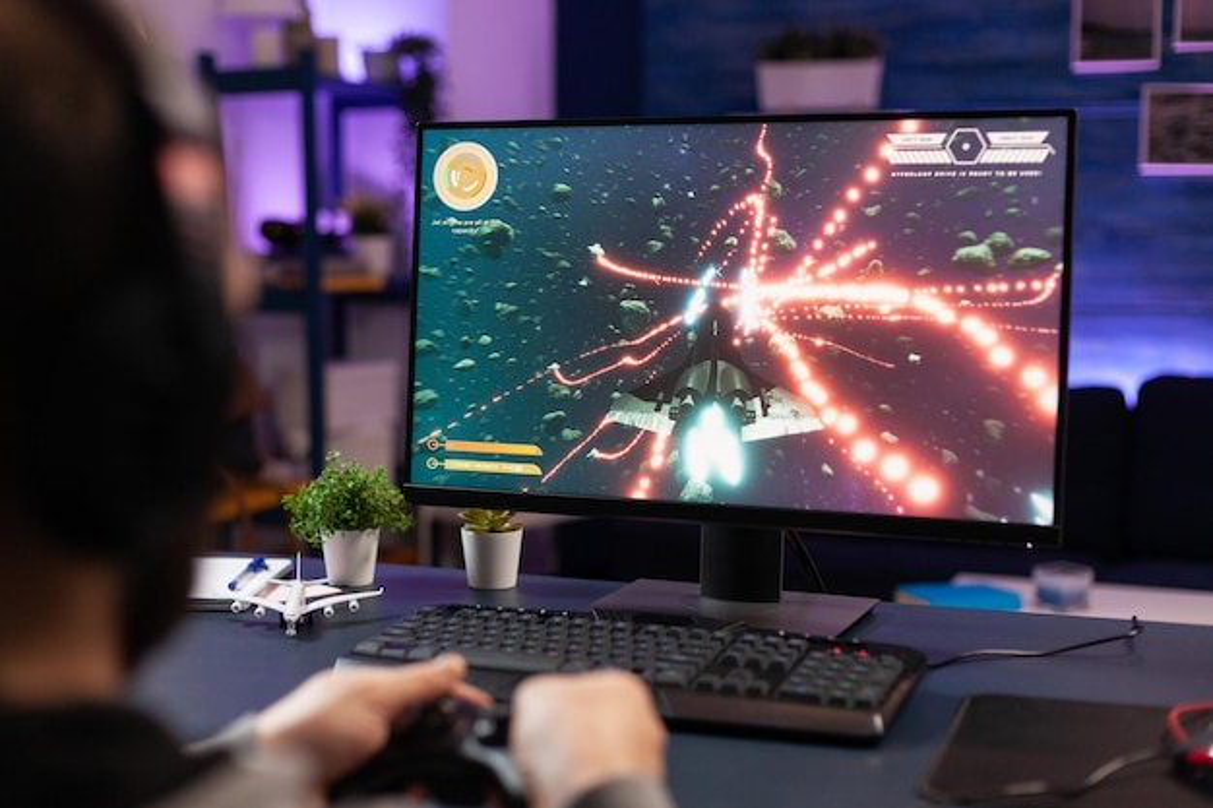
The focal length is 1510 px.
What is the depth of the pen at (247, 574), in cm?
161.3
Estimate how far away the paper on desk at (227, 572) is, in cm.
161.6
